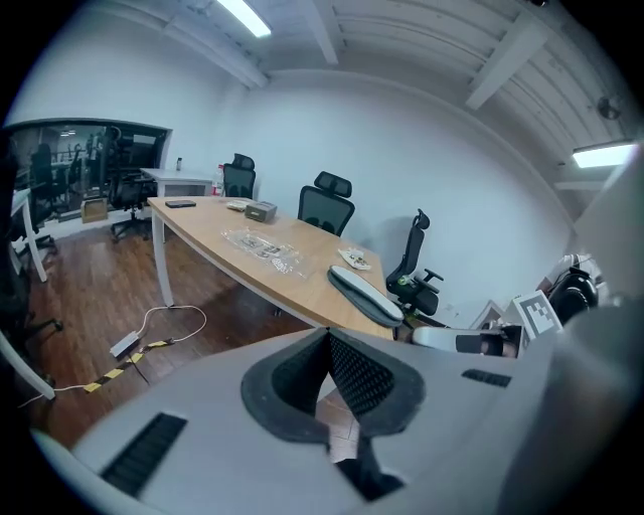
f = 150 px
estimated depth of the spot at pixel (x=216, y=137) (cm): 185.1
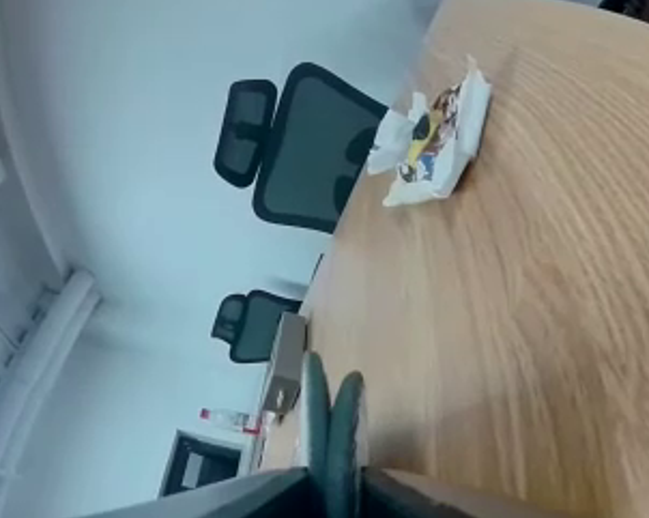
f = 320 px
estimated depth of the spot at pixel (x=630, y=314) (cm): 8.2
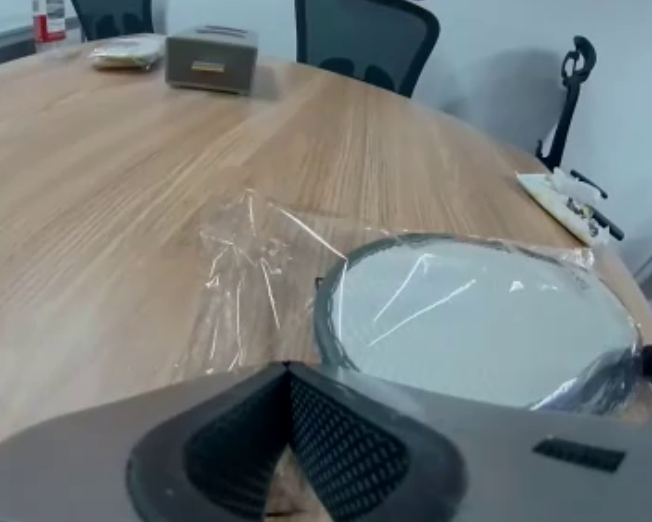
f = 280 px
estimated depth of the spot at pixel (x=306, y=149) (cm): 26.1
